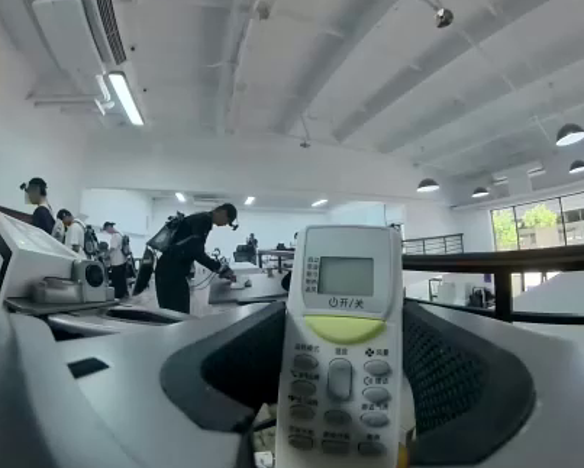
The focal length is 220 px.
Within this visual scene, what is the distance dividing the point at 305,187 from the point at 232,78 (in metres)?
2.471

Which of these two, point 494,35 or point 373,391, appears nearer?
point 373,391

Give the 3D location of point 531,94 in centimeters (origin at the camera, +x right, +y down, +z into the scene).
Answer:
(396.5, -227.3, 186.4)

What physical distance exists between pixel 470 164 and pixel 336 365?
6.615 metres

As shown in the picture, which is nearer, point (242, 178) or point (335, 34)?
point (335, 34)

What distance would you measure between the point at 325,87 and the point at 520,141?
4.636 metres

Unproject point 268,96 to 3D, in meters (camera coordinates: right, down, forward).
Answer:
(-0.466, -2.224, 3.240)

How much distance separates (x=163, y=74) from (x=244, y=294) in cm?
313.0

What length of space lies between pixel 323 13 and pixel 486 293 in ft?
23.898

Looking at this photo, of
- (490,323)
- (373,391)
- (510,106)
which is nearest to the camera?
(490,323)

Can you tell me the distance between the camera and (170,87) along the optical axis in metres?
2.806

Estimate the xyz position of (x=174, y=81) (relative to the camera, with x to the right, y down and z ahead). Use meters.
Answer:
(-1.830, -2.104, 2.695)

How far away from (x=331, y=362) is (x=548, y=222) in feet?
22.216

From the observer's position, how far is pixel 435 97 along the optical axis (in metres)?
2.888

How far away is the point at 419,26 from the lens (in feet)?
5.562

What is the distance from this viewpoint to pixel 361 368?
0.082m

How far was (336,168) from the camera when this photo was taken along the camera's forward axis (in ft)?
15.093

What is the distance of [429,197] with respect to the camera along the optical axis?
5.006 metres

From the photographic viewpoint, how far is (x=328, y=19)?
180.5cm

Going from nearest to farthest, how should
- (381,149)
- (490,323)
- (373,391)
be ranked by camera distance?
(490,323), (373,391), (381,149)

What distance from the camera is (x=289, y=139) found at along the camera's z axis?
4397mm

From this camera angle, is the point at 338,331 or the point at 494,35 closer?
the point at 338,331

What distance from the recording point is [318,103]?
342.1 centimetres
